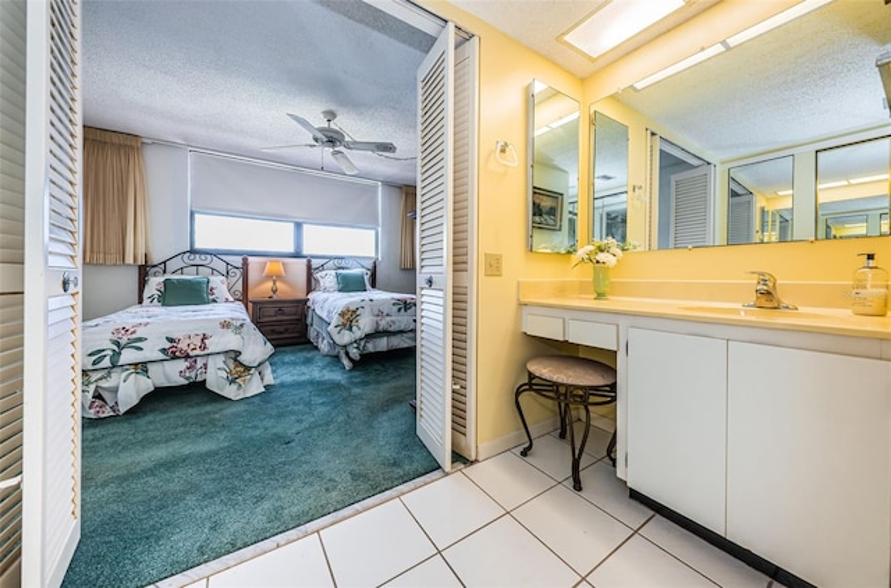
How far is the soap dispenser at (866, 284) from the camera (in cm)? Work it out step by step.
Opposite edges: (870, 252), (868, 315)
Real span: about 22.6 cm
Span in the image = sqrt((870 - 868)^2 + (315 - 252)^2) = 63 px
Focal length: about 320 px
Distance from the camera = focal length * real span / span in the image = 320 * 22.6 / 63 = 114.8 cm
